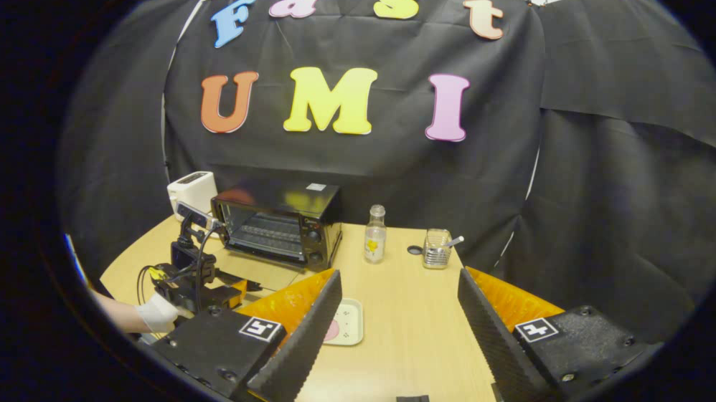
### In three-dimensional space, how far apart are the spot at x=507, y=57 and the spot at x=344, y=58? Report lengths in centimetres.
68.3

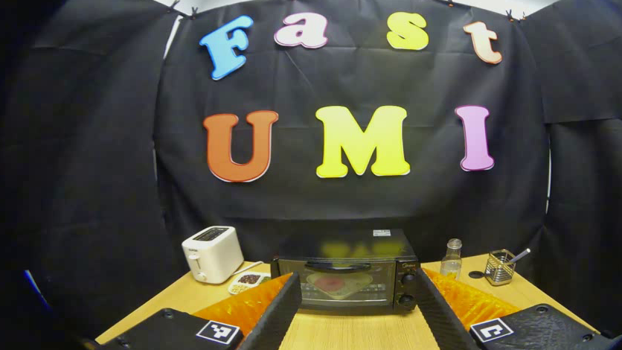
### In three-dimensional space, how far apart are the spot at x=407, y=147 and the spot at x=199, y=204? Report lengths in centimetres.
80.0

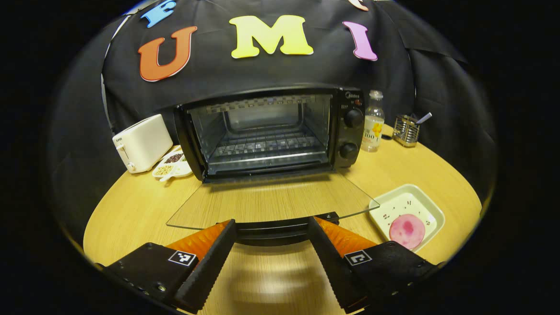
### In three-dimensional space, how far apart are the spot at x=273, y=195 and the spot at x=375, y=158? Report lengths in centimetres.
27.4

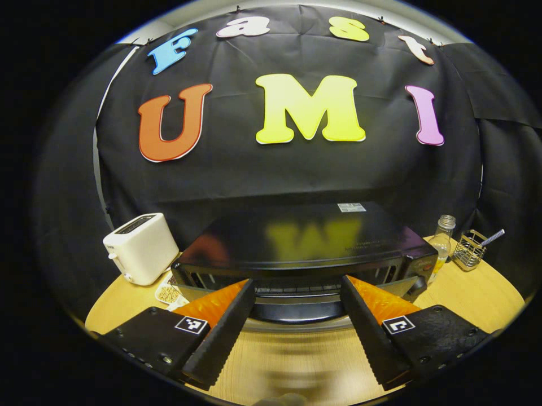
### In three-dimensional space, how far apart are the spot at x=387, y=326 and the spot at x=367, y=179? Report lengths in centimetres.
49.4

